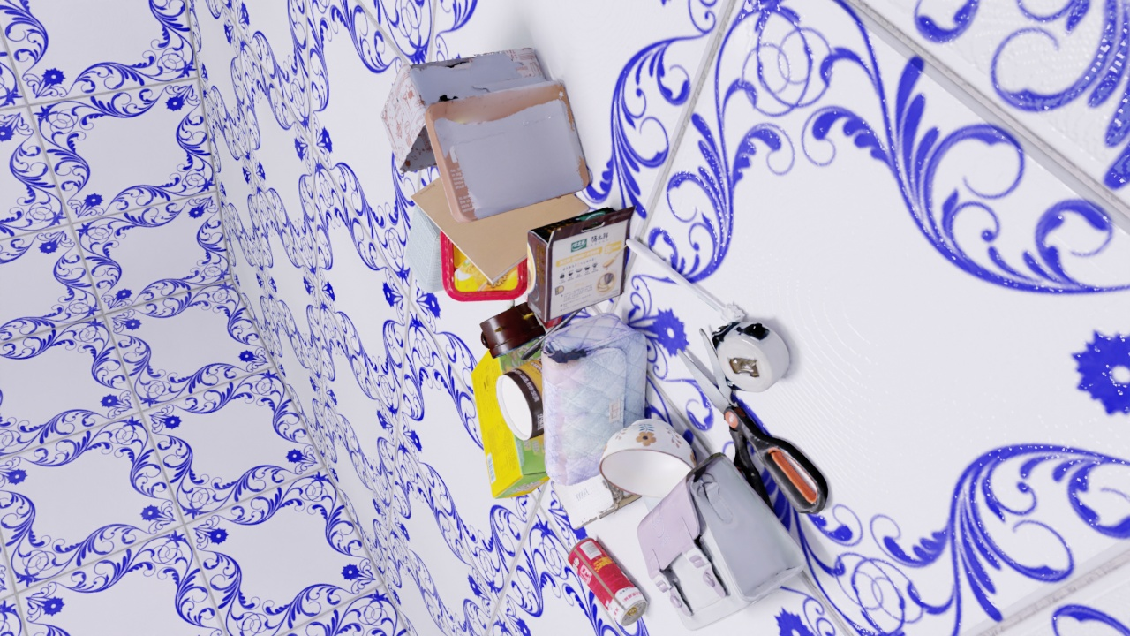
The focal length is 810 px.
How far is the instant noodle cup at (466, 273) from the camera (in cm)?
110.8
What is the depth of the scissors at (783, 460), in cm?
85.2
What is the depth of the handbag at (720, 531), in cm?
88.7
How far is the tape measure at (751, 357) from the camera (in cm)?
77.8
